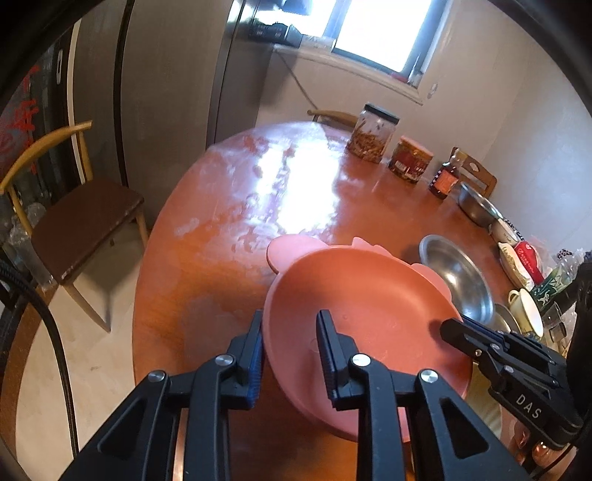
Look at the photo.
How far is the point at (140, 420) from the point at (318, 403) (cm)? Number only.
8.5
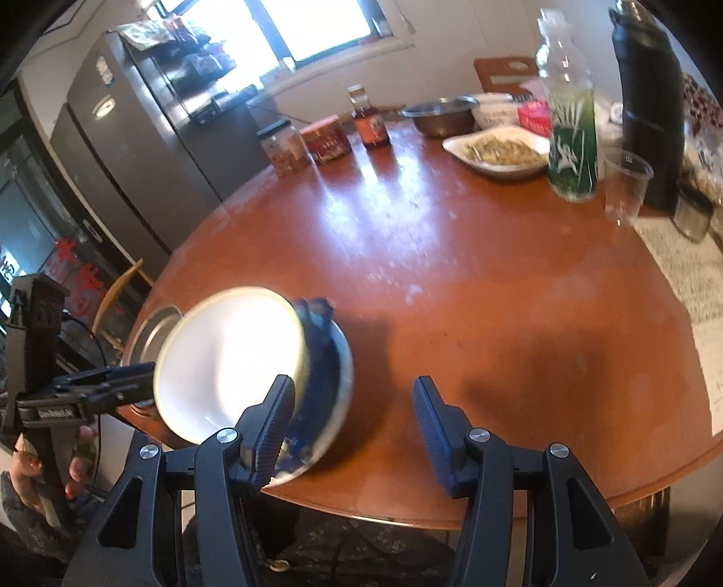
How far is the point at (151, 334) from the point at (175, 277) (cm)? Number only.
24.1
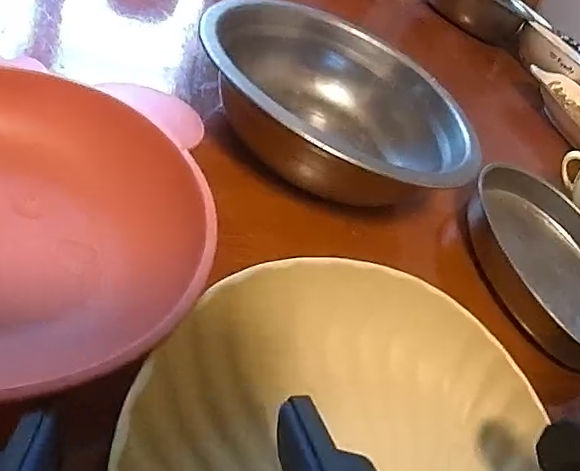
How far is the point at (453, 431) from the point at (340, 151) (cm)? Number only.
10.7
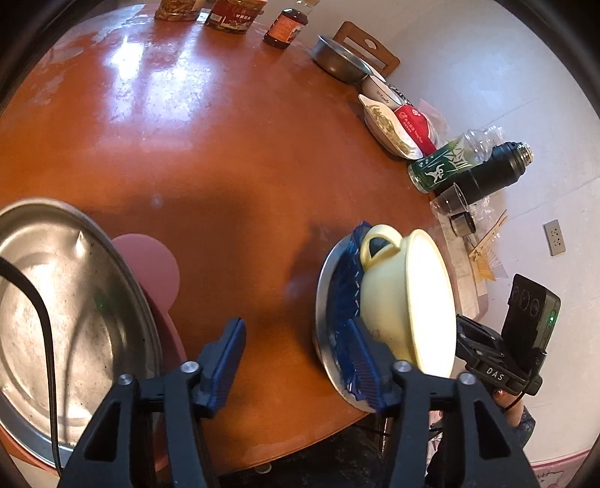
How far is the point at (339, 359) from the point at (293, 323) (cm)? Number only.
4.7
